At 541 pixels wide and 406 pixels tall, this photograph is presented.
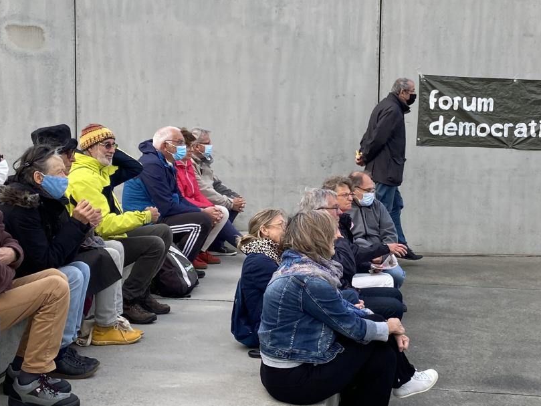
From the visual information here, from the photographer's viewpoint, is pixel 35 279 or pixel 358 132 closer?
pixel 35 279

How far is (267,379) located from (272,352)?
19cm

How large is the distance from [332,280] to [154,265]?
7.57 ft

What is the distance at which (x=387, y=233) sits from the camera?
8.08 meters

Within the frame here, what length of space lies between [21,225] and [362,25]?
6.34 m

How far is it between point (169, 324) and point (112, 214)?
0.87 m

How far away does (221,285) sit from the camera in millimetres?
7891

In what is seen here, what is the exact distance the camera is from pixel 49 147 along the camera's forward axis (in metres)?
4.81

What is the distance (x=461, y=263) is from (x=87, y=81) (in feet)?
15.3

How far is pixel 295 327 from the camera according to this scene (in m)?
4.34

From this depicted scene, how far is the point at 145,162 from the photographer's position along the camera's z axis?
24.4 feet

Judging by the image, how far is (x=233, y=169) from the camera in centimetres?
1041

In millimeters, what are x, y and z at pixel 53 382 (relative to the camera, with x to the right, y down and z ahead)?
(-1080, 892, 4570)

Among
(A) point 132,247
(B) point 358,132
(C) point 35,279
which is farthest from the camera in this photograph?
(B) point 358,132

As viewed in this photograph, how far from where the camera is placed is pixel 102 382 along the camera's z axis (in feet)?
16.2

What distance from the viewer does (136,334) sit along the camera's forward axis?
5.88m

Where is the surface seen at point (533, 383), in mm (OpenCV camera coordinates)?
(1679, 1152, 5756)

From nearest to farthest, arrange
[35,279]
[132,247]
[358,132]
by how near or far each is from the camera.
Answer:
[35,279] → [132,247] → [358,132]

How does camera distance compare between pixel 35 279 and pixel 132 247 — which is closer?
pixel 35 279

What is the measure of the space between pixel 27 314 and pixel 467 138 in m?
7.07

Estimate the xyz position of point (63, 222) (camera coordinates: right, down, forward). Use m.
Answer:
(-1.12, 0.10, 4.98)

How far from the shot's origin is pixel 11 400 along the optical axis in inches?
176
